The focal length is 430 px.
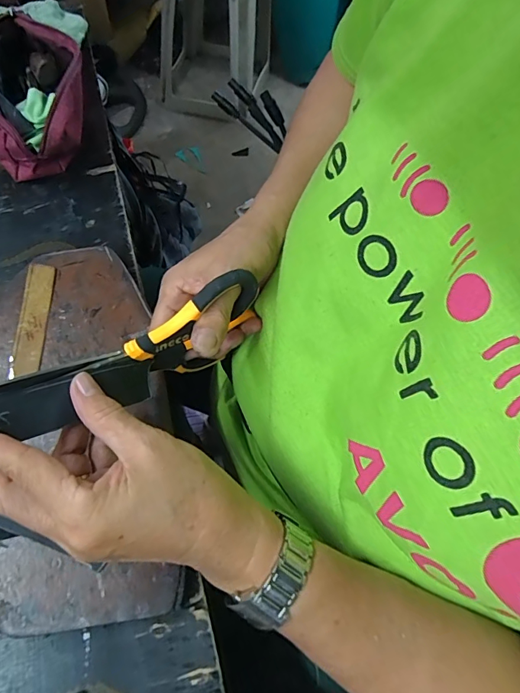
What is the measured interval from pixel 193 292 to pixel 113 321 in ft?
0.26

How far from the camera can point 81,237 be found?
37.7 centimetres

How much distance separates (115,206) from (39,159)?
0.285 feet

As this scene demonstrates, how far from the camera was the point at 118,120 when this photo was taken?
1.40 m

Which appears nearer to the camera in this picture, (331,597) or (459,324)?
(459,324)

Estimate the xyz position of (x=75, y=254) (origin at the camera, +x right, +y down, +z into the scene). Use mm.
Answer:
(-163, -81, 347)

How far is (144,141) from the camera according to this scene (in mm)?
1395

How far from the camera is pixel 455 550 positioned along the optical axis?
0.663 feet

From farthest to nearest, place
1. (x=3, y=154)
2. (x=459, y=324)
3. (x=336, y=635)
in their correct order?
(x=3, y=154)
(x=336, y=635)
(x=459, y=324)

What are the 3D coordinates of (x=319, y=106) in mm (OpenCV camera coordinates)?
(43, -195, 350)

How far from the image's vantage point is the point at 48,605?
0.24 metres

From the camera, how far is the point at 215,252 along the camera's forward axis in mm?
286

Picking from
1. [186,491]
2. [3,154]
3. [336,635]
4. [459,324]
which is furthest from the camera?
[3,154]

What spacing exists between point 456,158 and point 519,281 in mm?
56

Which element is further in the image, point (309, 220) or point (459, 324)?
point (309, 220)

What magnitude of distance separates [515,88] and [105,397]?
0.22m

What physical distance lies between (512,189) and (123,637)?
0.996 ft

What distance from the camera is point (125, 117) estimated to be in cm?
142.7

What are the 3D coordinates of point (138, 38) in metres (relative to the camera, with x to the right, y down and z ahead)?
(-0.472, -1.183, 1.515)

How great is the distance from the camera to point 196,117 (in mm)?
1492

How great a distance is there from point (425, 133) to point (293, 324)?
0.375 ft

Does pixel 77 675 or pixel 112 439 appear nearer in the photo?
pixel 112 439

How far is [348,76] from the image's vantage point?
13.05 inches
